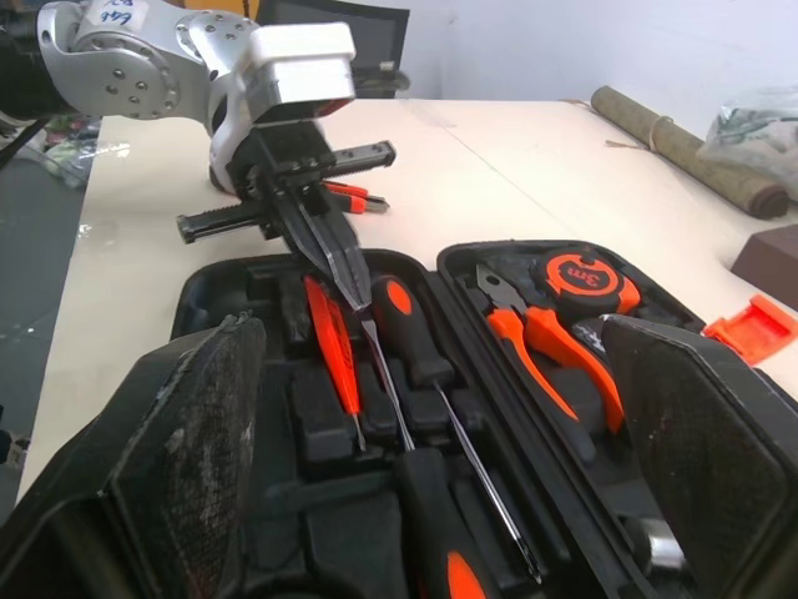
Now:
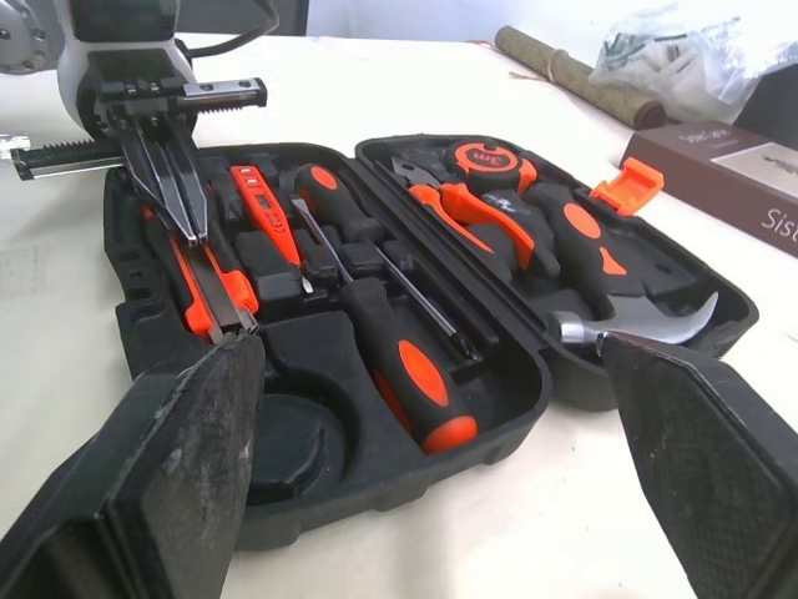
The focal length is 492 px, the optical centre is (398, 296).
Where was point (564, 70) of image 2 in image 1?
[668, 140]
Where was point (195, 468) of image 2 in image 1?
on the gripper
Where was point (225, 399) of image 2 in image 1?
on the gripper
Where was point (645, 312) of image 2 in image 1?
hidden
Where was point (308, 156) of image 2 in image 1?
[387, 265]
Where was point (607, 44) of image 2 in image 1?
[722, 119]
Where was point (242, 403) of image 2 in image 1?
on the gripper
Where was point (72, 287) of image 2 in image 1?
hidden
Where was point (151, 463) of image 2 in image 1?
on the gripper
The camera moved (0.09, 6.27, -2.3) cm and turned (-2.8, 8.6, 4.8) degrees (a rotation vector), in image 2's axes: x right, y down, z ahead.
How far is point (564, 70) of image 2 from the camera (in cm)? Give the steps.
In image 1: (668, 140)
Lens distortion: small
Corrected for the turn = (668, 140) rotated by (2.8, -8.6, -4.8) degrees = (568, 106)
Disparity in y = 106 - 70 = 36 px
Pixels from centre = 106 - 296 = -190 px
Depth = (focal length · move down - pixels from centre · move ahead) / disparity = (492 · 6.27 - (-190) · (-2.3)) / 36 = (3084.84 - 437) / 36 = 2647.84 / 36 = 73.6 cm
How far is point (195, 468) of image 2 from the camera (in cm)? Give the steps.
In image 1: it moves with the camera, so can't triangulate
Estimated depth ≈ 6.4 cm
